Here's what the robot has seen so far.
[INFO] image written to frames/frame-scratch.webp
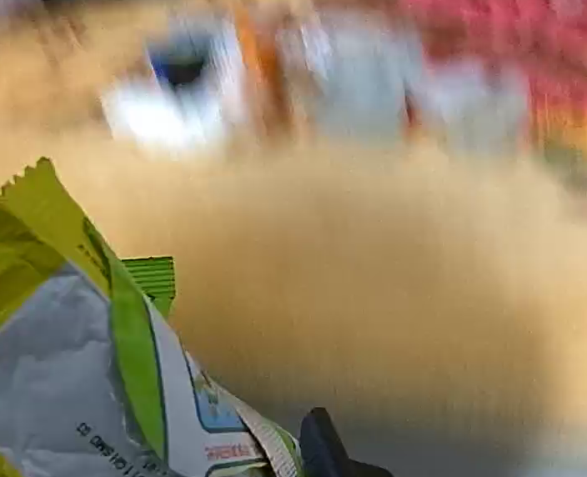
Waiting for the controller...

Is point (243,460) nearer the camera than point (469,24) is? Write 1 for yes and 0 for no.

1

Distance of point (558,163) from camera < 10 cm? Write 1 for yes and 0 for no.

0

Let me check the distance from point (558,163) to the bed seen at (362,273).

21.6 cm

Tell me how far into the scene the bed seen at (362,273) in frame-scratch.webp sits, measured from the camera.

22.3 cm

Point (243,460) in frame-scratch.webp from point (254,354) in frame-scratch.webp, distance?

12.1 cm

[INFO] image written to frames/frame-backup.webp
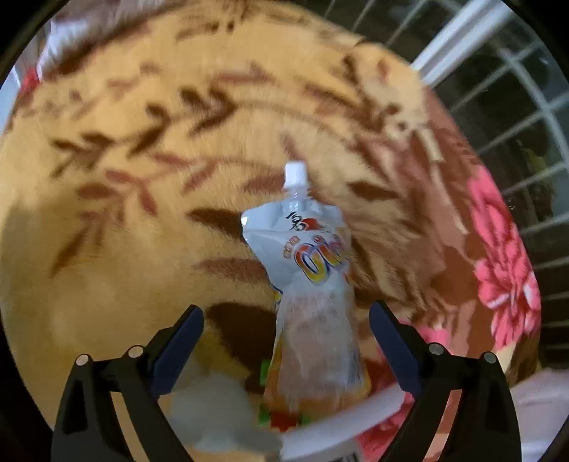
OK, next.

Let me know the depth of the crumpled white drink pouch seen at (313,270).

12.2 cm

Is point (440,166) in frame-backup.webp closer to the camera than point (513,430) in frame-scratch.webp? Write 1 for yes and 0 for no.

0

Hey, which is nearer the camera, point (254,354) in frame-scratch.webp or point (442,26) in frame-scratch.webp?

point (254,354) in frame-scratch.webp

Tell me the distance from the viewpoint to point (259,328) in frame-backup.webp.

15.1 cm

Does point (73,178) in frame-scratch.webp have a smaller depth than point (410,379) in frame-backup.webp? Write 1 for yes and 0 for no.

0

